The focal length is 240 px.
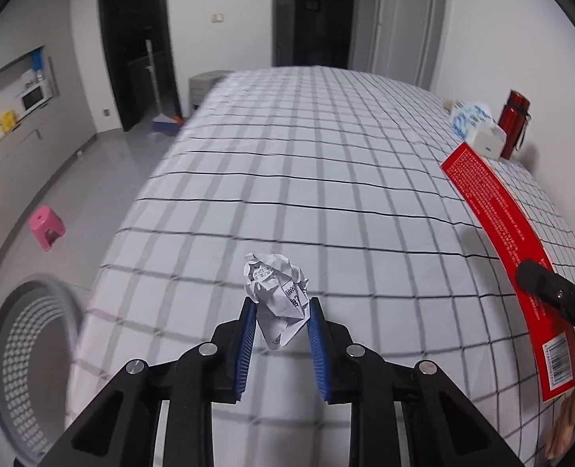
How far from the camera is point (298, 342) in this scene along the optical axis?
149 millimetres

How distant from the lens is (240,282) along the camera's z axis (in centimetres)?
17.7

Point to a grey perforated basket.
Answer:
[33,358]

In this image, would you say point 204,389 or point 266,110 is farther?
point 266,110

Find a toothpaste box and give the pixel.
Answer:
[510, 248]

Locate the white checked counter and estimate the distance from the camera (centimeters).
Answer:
[321, 185], 25.8 centimeters

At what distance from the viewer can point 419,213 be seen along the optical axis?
238 millimetres

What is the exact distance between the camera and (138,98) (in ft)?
7.100

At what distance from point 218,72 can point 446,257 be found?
177.1 cm

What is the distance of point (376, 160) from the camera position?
0.996 feet

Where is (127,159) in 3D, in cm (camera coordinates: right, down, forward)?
(-137.7, -65.3, 169.9)

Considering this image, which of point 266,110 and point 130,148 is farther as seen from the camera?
point 130,148

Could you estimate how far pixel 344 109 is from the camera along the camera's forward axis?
1.422ft

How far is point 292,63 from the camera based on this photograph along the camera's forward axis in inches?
104.20

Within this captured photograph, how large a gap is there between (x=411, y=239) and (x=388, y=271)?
0.167ft

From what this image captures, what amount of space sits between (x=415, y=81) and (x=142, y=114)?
2.966 m

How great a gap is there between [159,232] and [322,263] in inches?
5.99

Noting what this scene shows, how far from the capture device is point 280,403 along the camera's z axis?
121 mm

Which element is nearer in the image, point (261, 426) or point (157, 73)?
point (261, 426)

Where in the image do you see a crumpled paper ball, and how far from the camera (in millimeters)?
(278,301), 114 millimeters

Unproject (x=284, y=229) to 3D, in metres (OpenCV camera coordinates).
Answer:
(-0.003, -0.003, 0.214)
